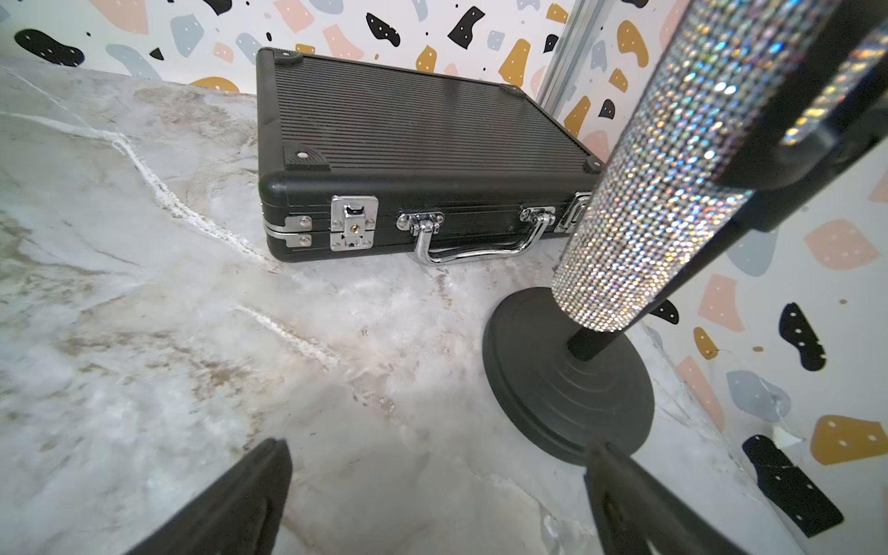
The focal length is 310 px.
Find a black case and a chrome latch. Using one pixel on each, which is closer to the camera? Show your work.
Black case: pixel (448, 145), depth ~ 24.3 cm
Chrome latch: pixel (353, 211), depth ~ 19.1 cm
Comparison: 19.1 < 24.3
Closer to the camera: chrome latch
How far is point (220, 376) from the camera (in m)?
0.158
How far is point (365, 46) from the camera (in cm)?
37.5
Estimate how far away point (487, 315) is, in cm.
22.5
